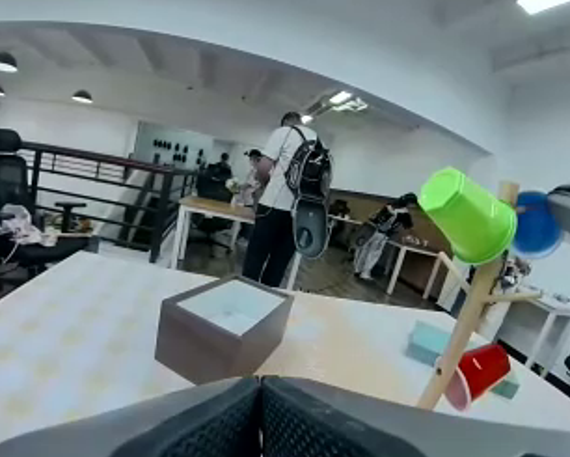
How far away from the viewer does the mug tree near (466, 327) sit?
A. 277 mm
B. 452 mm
A. 277 mm
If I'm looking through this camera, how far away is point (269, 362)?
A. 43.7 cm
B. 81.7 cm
A. 43.7 cm
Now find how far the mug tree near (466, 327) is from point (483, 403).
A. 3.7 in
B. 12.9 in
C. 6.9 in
B. 12.9 in
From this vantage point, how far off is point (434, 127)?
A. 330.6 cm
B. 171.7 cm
A. 330.6 cm
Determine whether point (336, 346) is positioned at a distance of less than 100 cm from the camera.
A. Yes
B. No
A. Yes
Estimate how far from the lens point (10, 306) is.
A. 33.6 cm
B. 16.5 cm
A. 33.6 cm
